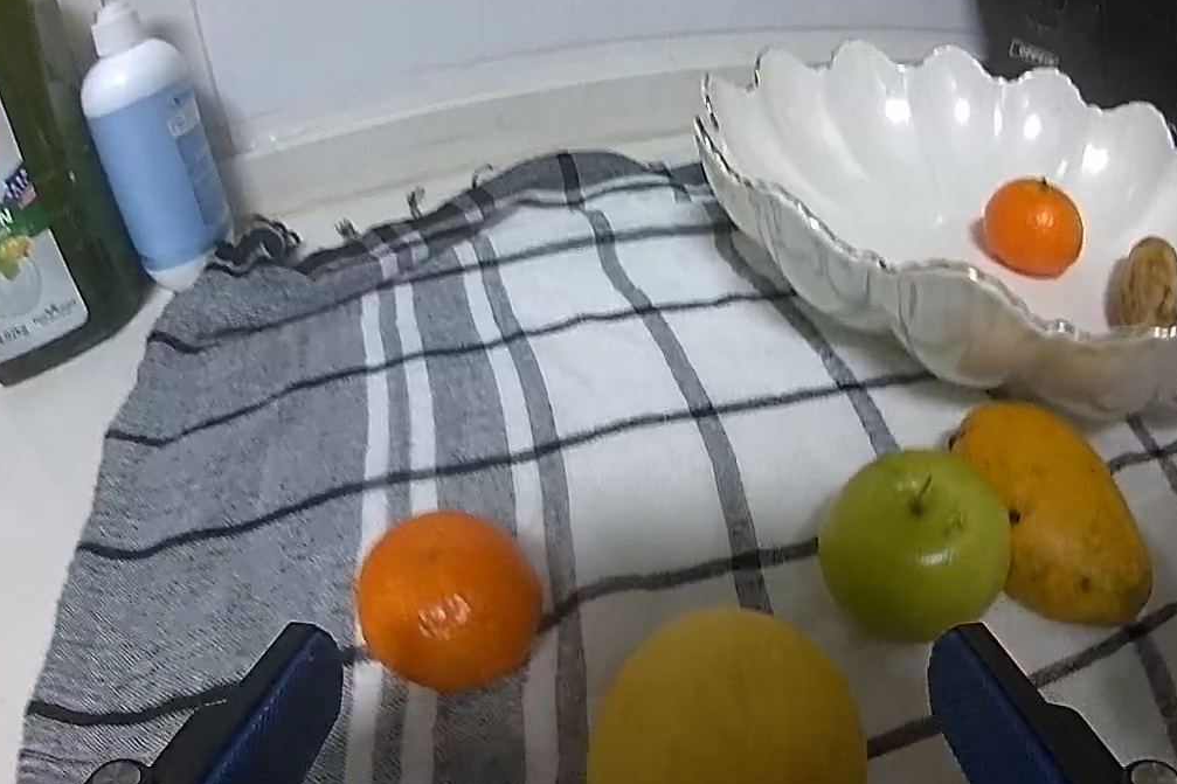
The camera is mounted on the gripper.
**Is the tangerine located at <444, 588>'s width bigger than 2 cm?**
Yes.

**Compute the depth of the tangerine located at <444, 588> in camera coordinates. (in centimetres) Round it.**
16 cm.

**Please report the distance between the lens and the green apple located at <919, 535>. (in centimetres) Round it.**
15 cm.

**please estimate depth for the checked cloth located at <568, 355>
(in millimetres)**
267 mm.

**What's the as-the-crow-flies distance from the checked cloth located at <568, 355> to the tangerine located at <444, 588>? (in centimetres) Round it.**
13 cm.

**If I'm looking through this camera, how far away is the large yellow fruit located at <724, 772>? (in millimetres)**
106 mm.

